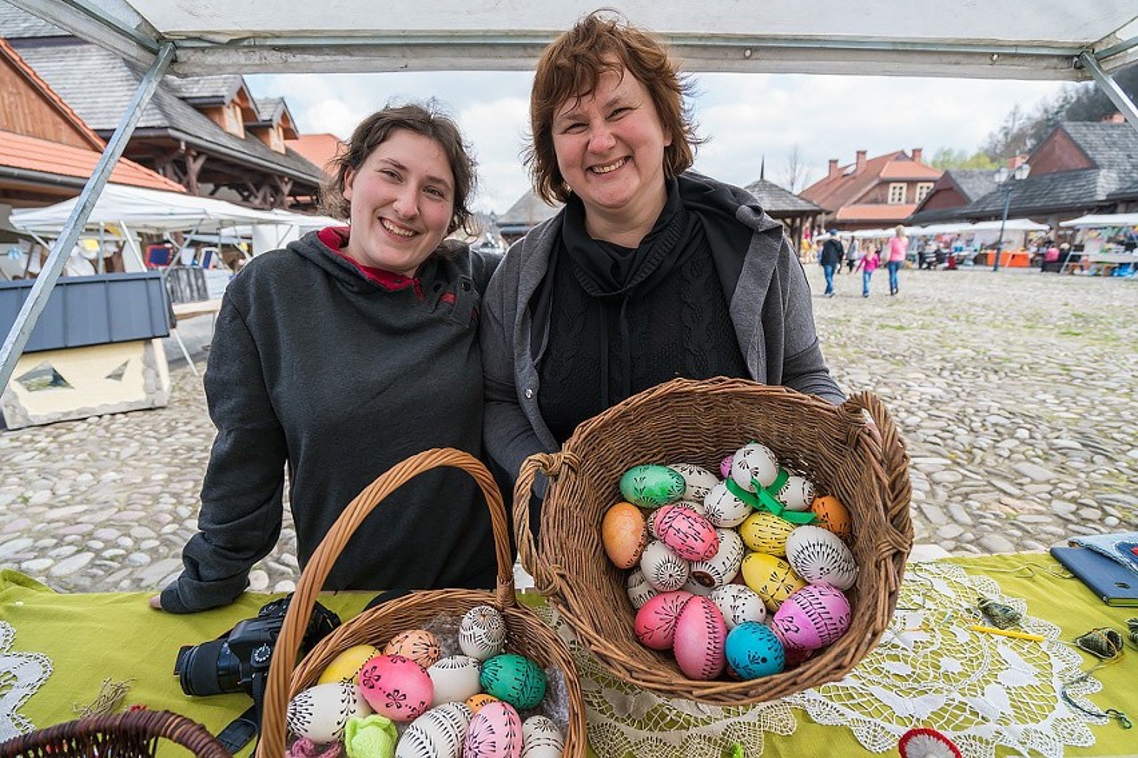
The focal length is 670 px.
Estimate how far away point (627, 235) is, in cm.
92.0
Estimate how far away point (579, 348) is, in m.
0.92
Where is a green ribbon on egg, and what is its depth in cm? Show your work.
Position in the image: (770, 499)
Endpoints: (725, 479), (816, 519)
Span in pixels = √((816 − 725)² + (519 − 479)²) = 99 px
Real span ≈ 11.8 cm
Distance from the camera = focal length × real span / span in pixels = 670 × 11.8 / 99 = 79.9 cm
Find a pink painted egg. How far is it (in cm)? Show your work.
Position in the image: (700, 639)
Endpoints: (700, 598), (700, 679)
Span in pixels = 679 − 598 = 81 px
Real span ≈ 8.3 cm
Distance from the camera = focal length × real span / span in pixels = 670 × 8.3 / 81 = 68.7 cm
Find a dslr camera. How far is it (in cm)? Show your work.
Position in the image: (245, 653)
Endpoints: (180, 683), (331, 611)
Span in pixels = √((331 − 180)² + (683 − 611)²) = 167 px
Real span ≈ 17.6 cm
Distance from the camera = focal length × real span / span in pixels = 670 × 17.6 / 167 = 70.6 cm
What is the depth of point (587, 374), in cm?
91.6
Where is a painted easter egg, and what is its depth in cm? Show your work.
Position in the image: (325, 710)
Endpoints: (286, 725), (363, 698)
Span in pixels = √((363 − 286)² + (725 − 698)²) = 82 px
Real span ≈ 7.7 cm
Distance from the camera = focal length × real span / span in pixels = 670 × 7.7 / 82 = 62.9 cm
